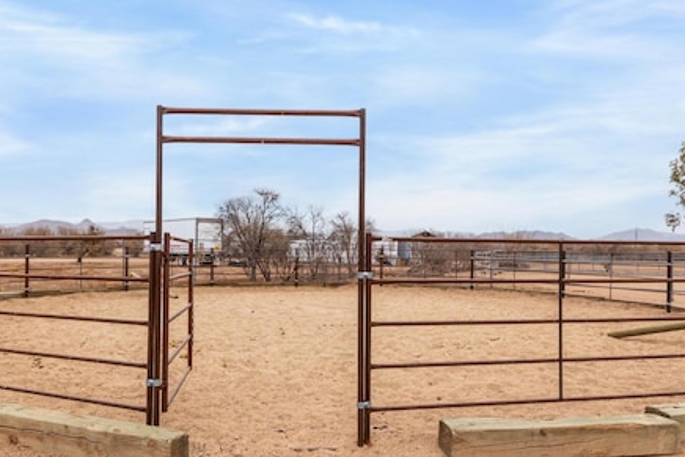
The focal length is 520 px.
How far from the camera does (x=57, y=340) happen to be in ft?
19.7

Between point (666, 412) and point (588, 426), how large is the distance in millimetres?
631

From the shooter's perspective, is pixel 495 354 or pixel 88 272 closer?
pixel 495 354

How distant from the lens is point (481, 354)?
6.05 metres

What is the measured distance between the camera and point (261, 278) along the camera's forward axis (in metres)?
15.7

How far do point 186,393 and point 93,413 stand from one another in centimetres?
75

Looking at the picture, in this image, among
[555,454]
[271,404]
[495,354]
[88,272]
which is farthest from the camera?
[88,272]

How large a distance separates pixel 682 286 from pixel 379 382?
15832 millimetres

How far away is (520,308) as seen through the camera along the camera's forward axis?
33.7ft

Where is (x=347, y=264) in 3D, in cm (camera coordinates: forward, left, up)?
(1544, -11, -109)

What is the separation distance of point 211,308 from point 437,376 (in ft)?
17.8

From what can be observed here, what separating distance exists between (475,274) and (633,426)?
14551 mm

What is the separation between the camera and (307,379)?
183 inches

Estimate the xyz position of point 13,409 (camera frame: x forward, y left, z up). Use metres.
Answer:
(2.84, 1.93, -1.06)

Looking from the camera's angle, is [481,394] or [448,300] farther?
[448,300]

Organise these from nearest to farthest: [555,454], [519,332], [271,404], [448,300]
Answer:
1. [555,454]
2. [271,404]
3. [519,332]
4. [448,300]

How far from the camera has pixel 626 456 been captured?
10.2 feet

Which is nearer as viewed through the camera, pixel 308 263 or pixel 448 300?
pixel 448 300

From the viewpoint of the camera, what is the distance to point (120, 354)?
216 inches

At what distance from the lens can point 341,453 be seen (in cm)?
304

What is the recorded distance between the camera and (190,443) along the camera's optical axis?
3050 mm

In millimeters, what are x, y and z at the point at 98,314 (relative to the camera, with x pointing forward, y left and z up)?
(8073, 3979, -1415)

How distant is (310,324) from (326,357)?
87.8 inches
